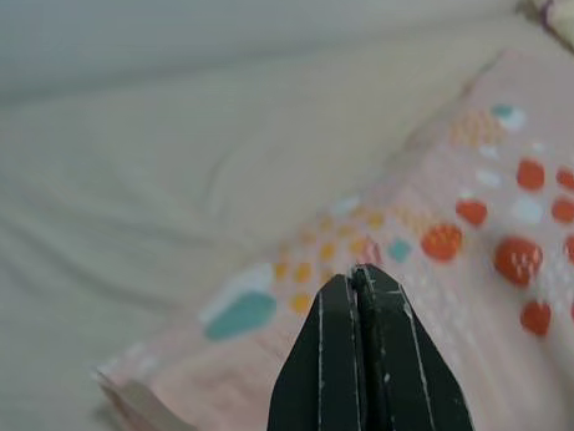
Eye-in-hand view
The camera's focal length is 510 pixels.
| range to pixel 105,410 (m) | 0.441 |
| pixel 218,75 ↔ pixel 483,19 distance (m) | 0.489 |
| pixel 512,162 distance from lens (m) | 0.427 |
